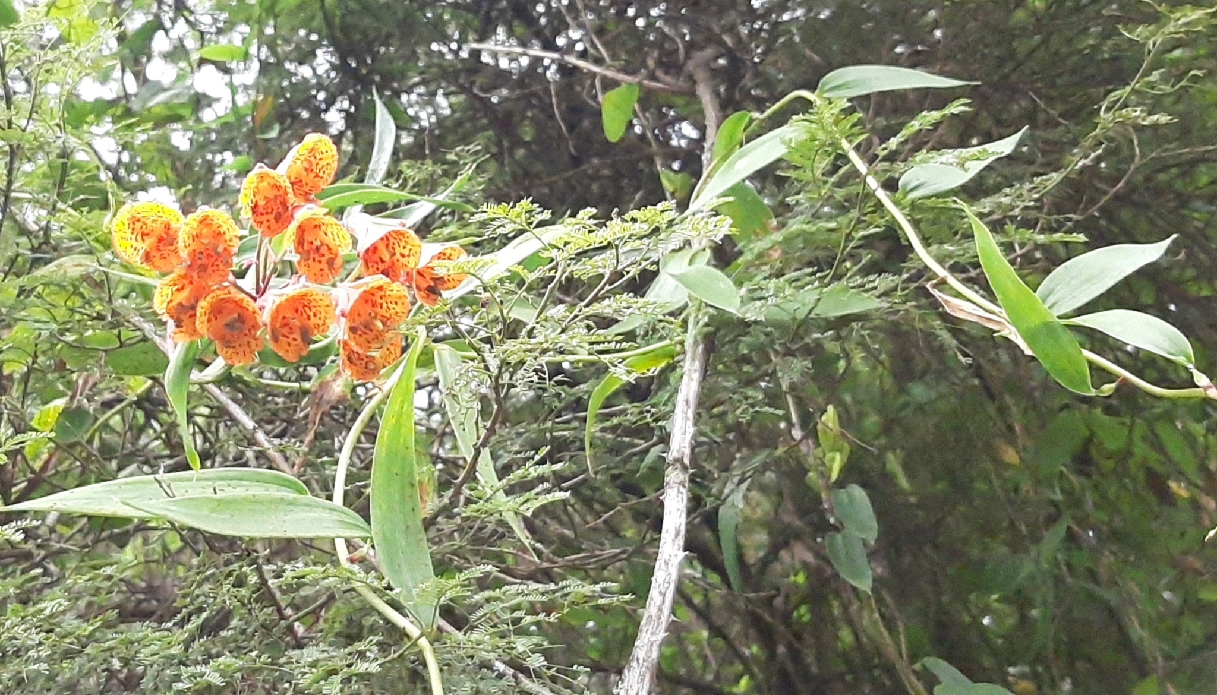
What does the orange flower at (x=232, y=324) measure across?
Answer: 1.7 centimeters
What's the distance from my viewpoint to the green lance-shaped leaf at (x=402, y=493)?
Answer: 35.4 centimeters
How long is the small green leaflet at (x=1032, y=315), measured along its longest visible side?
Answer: 6.0 centimeters
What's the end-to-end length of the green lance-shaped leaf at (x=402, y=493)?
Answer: 7.8 centimeters
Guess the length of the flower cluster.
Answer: 10.6 centimeters
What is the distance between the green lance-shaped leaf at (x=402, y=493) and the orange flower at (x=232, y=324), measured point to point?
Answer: 8.7 centimeters
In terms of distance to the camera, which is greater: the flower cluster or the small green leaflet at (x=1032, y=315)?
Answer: The flower cluster
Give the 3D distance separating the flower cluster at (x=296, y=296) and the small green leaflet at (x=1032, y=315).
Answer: 21.6 centimeters
